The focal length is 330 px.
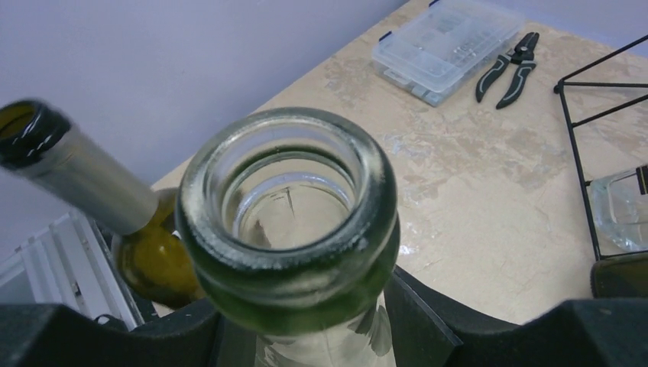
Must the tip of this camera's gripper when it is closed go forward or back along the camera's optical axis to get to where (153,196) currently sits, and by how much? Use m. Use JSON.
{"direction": "forward", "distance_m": 0.029}

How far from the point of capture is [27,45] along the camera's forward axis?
34.1 centimetres

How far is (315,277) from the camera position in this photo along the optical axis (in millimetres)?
57

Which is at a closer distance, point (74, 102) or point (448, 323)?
point (448, 323)

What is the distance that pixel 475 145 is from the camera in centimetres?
43.1

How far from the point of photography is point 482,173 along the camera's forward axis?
407 millimetres

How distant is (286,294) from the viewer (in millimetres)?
58

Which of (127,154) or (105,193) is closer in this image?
(105,193)

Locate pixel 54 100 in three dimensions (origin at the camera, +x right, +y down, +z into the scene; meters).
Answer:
(-0.321, -0.101, 0.382)

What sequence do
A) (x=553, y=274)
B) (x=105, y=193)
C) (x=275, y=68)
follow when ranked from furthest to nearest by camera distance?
(x=275, y=68) → (x=553, y=274) → (x=105, y=193)

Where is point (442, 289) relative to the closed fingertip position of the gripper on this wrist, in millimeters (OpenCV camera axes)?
(119, 70, 197)

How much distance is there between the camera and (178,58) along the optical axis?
0.447 m

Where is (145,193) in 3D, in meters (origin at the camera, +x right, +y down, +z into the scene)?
(-0.095, 0.003, 0.170)

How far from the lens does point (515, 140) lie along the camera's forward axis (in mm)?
425

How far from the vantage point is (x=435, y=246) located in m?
0.368

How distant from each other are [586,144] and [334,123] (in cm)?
45.9

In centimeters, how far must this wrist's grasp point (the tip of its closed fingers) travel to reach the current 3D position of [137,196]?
10.0

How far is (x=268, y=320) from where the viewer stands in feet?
0.205

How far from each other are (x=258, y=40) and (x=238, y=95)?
9.3 cm

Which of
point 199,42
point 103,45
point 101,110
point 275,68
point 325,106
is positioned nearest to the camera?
point 103,45

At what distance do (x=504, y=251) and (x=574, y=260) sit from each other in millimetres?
66

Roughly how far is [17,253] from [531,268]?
25.43 inches

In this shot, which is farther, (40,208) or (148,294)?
(40,208)

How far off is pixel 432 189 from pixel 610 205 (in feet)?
0.561

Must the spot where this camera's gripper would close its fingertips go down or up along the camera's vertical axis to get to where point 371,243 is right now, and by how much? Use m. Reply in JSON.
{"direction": "up", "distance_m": 0.026}

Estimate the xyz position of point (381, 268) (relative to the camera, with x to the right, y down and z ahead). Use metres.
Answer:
(0.011, 0.017, 0.068)
